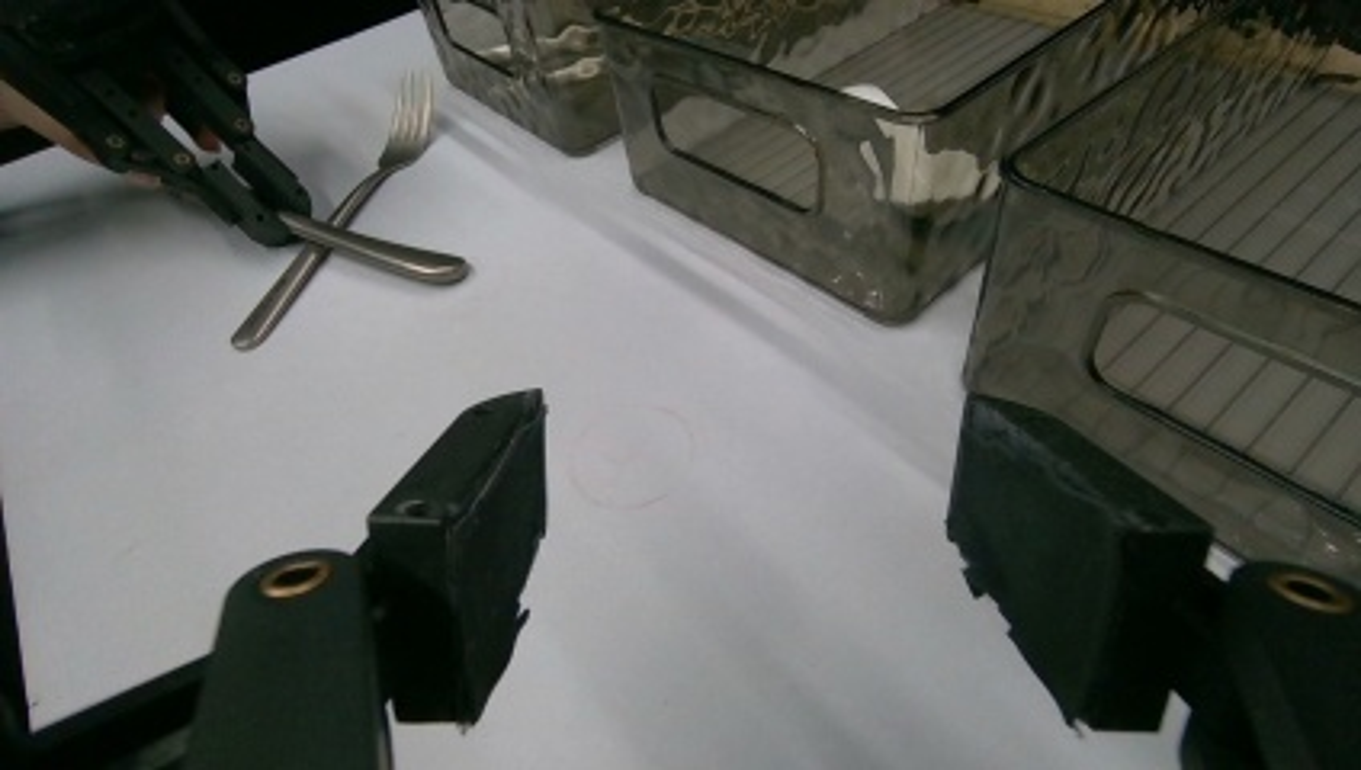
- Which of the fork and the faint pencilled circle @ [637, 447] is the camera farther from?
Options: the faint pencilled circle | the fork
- the fork
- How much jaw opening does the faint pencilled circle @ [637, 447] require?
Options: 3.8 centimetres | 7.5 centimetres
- 3.8 centimetres
